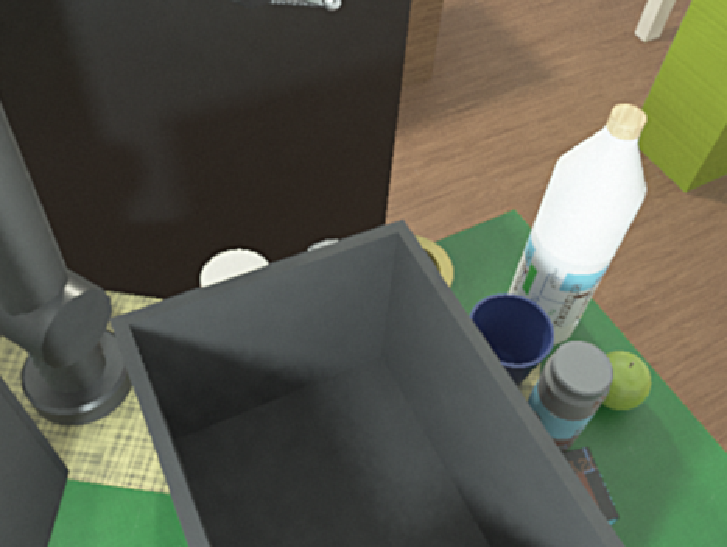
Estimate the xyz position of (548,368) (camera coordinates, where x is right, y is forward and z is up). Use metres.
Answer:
(0.177, 0.669, -0.091)

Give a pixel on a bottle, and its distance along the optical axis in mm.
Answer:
(583,220), 656 mm

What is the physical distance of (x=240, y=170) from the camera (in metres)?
1.108

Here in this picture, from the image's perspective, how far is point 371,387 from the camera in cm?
77.9

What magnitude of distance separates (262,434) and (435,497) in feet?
0.620

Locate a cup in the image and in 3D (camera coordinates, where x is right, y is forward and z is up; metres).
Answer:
[514,332], at (0.170, 0.789, -0.067)

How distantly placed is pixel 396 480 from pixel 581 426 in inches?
7.62

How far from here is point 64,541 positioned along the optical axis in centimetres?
67.2

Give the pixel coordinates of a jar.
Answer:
(570,390)

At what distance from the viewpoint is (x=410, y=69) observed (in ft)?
7.775

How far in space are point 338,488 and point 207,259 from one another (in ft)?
2.023

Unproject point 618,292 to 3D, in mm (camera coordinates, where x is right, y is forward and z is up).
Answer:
(713, 1944, -52)

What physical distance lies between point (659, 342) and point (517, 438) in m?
1.469

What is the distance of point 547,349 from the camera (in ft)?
2.358

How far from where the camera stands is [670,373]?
70.60 inches

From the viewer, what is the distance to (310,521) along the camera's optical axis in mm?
689

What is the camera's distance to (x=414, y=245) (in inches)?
24.50
